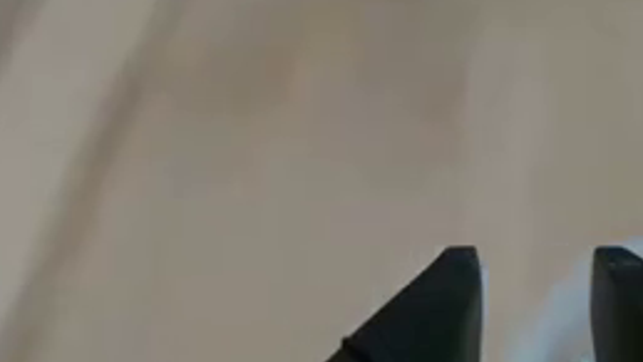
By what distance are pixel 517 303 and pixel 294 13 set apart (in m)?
0.14

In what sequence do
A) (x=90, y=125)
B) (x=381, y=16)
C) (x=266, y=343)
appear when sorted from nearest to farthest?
(x=266, y=343), (x=90, y=125), (x=381, y=16)

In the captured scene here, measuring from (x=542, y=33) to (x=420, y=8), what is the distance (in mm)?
49

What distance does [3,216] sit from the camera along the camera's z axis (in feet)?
0.88

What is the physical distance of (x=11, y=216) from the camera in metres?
0.27

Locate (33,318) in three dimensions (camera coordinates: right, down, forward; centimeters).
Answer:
(-8.1, 3.9, 25.1)

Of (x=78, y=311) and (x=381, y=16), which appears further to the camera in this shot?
(x=381, y=16)

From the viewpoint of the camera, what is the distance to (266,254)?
261 mm

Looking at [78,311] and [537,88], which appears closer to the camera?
[78,311]

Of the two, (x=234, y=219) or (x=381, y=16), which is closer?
(x=234, y=219)

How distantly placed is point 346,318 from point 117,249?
0.240 feet

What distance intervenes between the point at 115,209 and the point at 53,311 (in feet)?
0.12

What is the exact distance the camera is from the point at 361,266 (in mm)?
260

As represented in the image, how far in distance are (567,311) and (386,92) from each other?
100mm

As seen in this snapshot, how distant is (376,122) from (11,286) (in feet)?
0.41

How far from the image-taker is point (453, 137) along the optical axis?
0.28 m

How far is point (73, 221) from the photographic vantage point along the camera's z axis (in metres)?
0.27

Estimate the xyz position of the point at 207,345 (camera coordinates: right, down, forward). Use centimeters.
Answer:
(-3.2, 4.8, 24.7)

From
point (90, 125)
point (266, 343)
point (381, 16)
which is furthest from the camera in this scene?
point (381, 16)

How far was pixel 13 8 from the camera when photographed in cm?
30.5

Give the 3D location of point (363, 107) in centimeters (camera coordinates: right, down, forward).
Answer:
(1.6, -2.6, 28.8)

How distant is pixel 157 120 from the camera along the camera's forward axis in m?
0.28

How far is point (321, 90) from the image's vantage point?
291mm
